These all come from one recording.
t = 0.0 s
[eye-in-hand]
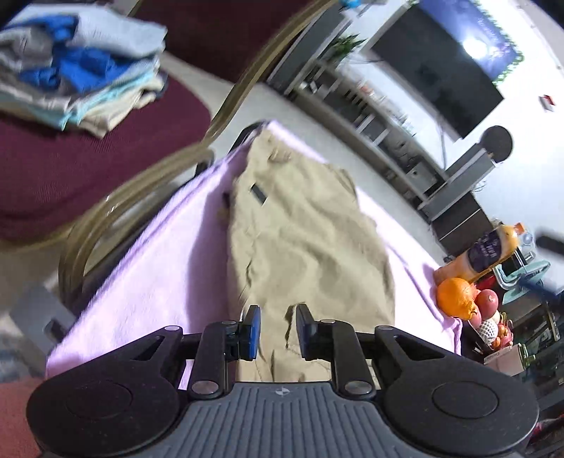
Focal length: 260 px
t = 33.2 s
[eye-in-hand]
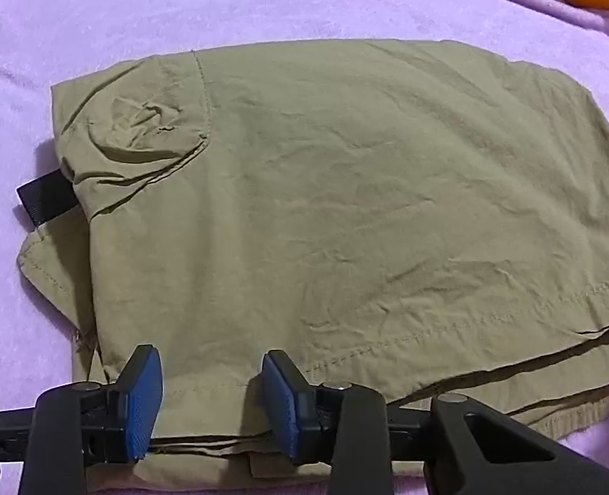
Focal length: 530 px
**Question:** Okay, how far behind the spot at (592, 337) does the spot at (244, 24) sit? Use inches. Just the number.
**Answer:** 6.3

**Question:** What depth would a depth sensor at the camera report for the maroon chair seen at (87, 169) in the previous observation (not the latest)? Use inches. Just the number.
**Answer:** 6.9

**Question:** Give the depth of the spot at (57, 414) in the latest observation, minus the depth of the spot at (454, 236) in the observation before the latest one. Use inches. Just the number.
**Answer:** -79.5

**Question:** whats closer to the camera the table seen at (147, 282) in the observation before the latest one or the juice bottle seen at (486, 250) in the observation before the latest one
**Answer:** table

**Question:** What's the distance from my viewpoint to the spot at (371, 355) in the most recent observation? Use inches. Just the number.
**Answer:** 6.3

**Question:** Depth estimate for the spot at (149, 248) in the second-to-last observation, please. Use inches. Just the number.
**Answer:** 8.8

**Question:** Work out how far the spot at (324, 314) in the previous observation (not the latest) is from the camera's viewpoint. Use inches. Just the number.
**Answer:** 11.7

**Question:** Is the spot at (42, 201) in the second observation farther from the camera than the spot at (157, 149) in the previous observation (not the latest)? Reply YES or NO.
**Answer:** NO

